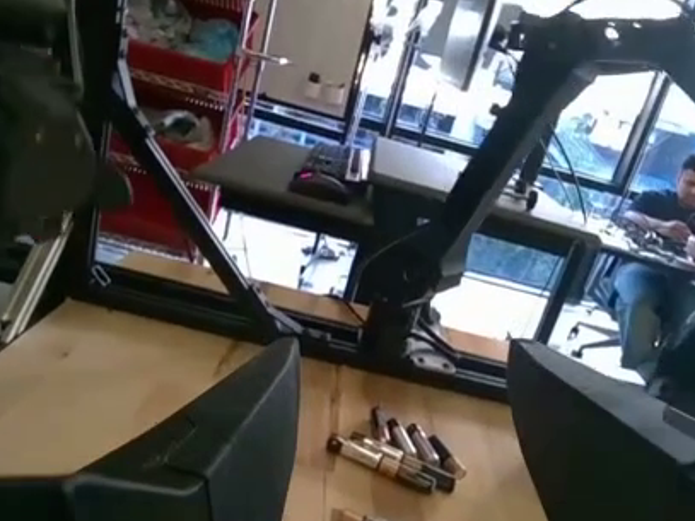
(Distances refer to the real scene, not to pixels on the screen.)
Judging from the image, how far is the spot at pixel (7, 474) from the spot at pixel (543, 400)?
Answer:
0.410 m
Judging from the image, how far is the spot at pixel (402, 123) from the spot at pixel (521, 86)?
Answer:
2.988 m
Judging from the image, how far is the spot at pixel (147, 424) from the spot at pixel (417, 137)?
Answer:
3.163 m
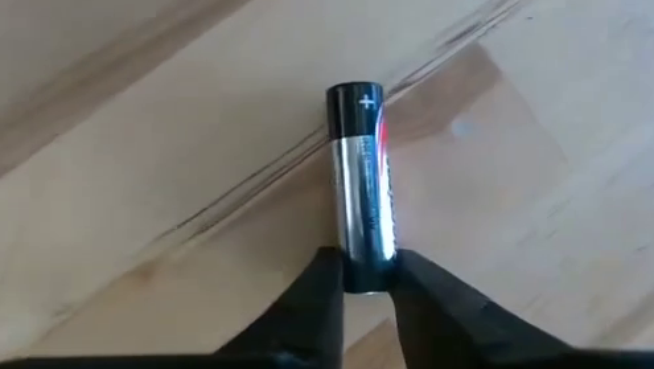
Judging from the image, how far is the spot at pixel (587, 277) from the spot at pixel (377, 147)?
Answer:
0.065 m
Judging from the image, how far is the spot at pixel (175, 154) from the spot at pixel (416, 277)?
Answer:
0.065 m
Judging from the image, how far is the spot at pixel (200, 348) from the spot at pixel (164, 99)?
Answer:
0.062 m
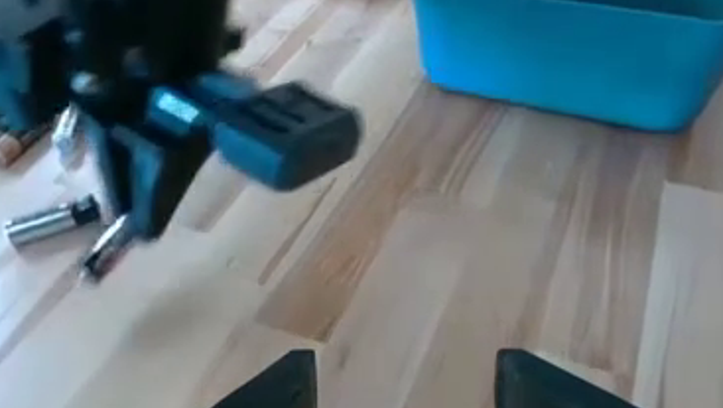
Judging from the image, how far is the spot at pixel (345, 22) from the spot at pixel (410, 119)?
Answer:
0.145 m
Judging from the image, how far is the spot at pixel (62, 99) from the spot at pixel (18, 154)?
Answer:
0.217 m
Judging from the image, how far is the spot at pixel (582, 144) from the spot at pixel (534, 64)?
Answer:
0.056 m
